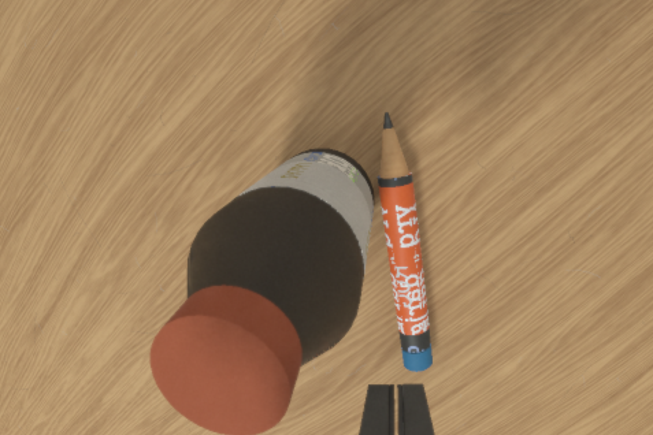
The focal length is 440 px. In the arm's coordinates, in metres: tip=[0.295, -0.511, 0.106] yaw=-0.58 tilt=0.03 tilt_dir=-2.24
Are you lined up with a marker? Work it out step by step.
Marker: at (404, 252)
Going straight down, the gripper lands at: (394, 269)
Offset right in the image ≈ 0.005 m
Offset up in the image ≈ 0.009 m
Image right, in the arm's axes = (cos(yaw), sin(yaw)) = (cos(-0.58), sin(-0.58)) = (0.836, -0.548)
Image up, in the arm's axes = (-sin(yaw), cos(yaw)) = (0.548, 0.836)
Move = offset right * image right + offset up * image up = 0.005 * (0.836, -0.548) + 0.009 * (0.548, 0.836) = (0.009, 0.005) m
Goal = tip + move = (0.295, -0.511) + (0.009, 0.005) = (0.304, -0.506) m
Distance to move = sqrt(0.009^2 + 0.005^2) = 0.010 m
Lined up (within 0.02 m)? 0.010 < 0.02, so yes
